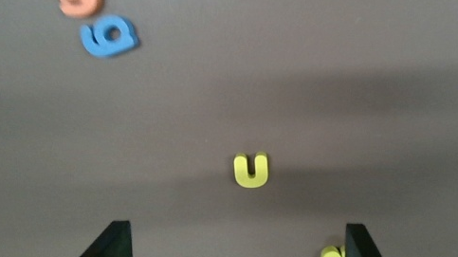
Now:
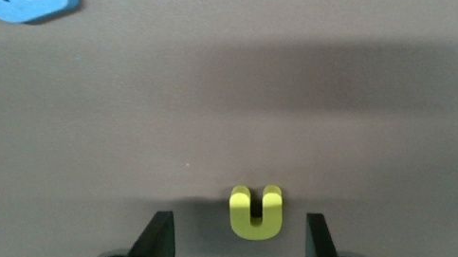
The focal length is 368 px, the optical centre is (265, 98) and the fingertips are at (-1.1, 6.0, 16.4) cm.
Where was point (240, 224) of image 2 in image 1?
[241, 177]
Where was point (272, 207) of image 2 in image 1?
[261, 164]
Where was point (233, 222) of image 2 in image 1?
[237, 176]
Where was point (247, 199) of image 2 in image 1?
[245, 160]
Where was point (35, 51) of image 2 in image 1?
[111, 73]
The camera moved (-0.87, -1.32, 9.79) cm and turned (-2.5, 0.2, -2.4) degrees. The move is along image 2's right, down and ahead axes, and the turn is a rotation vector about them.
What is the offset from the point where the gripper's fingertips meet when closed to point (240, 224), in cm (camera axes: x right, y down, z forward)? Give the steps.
Match in image 1: (241, 177)
Lens distortion: small
Corrected for the turn = (241, 177) rotated by (2.5, -0.2, 2.4) degrees = (237, 159)
Shift in y = 159 - 224 = -65 px
Pixels from centre = 159 - 98 = 61 px
Depth = (focal length × move down - pixels from centre × move ahead) / shift = (368 × (-1.32) - 61 × 9.79) / (-65) = (-485.76 - 597.19) / (-65) = -1082.95 / (-65) = 16.7 cm
Right of the camera = (x - centre x) × depth / focal length = (240 - 265) × 16.7 / 368 = -1.1 cm
Down from the camera = (y - centre y) × depth / focal length = (224 - 98) × 16.7 / 368 = 5.7 cm
From the fingertips = (right, down, depth) - fingertips = (-1.1, 5.7, 16.7) - (-1.1, 6.0, 16.4) = (0.0, -0.3, 0.3) cm
Is that point where the fingertips would close? yes
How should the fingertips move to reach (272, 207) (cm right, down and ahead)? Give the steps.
Match in image 1: (261, 164)
Lens distortion: small
Corrected for the turn = (261, 164) rotated by (2.5, -0.2, 2.4) degrees = (257, 147)
Shift in y = 147 - 207 = -60 px
Pixels from centre = 147 - 98 = 49 px
Depth = (focal length × move down - pixels from centre × move ahead) / shift = (368 × (-1.32) - 49 × 9.79) / (-60) = (-485.76 - 479.71) / (-60) = -965.47 / (-60) = 16.1 cm
Right of the camera = (x - centre x) × depth / focal length = (272 - 265) × 16.1 / 368 = 0.3 cm
Down from the camera = (y - centre y) × depth / focal length = (207 - 98) × 16.1 / 368 = 4.8 cm
From the fingertips = (right, down, depth) - fingertips = (0.3, 4.8, 16.1) - (-1.1, 6.0, 16.4) = (1.4, -1.2, -0.3) cm
Is that point where the fingertips would close? maybe
